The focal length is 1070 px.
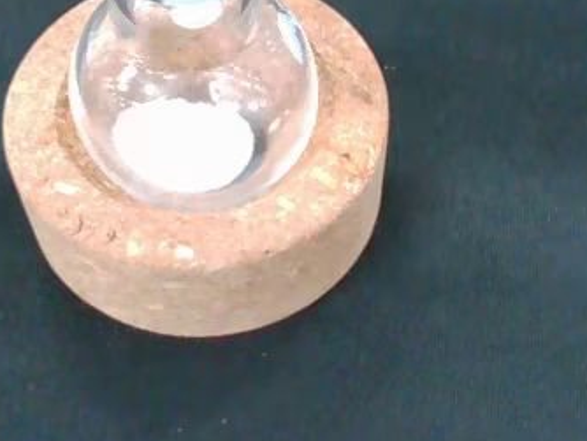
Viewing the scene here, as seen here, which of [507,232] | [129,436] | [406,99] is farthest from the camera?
[406,99]

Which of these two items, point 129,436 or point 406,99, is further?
point 406,99

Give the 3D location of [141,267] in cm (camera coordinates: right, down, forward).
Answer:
(-2.9, 0.9, 20.3)

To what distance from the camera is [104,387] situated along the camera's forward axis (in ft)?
0.722

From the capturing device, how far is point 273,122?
0.699 feet

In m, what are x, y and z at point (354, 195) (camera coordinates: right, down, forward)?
(0.012, -0.005, 0.211)

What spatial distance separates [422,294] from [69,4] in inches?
4.77

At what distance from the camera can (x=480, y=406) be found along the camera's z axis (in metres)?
0.218

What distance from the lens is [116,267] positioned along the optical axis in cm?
20.6

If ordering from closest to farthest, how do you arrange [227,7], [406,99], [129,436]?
1. [227,7]
2. [129,436]
3. [406,99]

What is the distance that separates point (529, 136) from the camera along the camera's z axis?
255mm

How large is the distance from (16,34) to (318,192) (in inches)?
4.15

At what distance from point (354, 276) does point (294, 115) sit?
40 millimetres

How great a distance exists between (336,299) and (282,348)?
0.054 feet

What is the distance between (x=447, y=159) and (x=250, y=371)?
70mm

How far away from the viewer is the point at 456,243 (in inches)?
9.39

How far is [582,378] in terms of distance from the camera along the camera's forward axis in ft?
0.726

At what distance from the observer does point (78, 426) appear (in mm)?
216

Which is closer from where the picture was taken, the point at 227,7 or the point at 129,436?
the point at 227,7

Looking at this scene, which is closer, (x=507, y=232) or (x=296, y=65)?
(x=296, y=65)

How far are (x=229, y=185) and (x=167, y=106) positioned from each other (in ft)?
0.064

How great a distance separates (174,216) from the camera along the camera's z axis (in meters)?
0.207

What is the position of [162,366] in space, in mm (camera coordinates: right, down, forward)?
(-27, 30, 223)
